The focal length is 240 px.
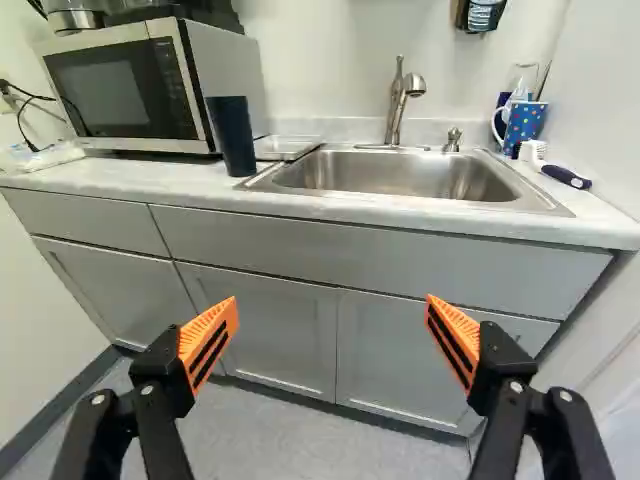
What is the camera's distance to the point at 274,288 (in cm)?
59.0

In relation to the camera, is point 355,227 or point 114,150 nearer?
point 355,227

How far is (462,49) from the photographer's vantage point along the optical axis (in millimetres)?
728

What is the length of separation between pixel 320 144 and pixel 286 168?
0.31 metres

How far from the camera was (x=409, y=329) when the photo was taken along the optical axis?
1.839 feet

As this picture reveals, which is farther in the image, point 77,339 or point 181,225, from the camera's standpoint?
point 77,339

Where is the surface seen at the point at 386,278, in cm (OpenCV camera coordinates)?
(11.8, 5.8, 49.3)

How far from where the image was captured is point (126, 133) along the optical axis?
0.69 meters

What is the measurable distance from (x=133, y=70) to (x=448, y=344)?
87.3 cm

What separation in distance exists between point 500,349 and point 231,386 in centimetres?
111.5

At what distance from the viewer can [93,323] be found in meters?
1.00

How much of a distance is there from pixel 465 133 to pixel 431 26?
34.2 centimetres

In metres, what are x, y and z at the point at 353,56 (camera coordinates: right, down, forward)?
(0.083, -0.663, 0.805)

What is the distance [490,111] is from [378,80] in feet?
1.29

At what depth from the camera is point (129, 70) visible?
58.0cm

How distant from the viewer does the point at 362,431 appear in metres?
0.84

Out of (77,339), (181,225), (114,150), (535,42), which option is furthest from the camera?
(77,339)

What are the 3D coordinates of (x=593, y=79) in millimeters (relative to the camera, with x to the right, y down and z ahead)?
(529, -343, 447)

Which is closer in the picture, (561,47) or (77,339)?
(561,47)

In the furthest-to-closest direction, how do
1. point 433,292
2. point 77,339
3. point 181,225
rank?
point 77,339 → point 181,225 → point 433,292

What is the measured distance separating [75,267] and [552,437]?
1.18m

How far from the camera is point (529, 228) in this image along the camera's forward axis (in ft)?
1.23

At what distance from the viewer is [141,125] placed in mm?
659
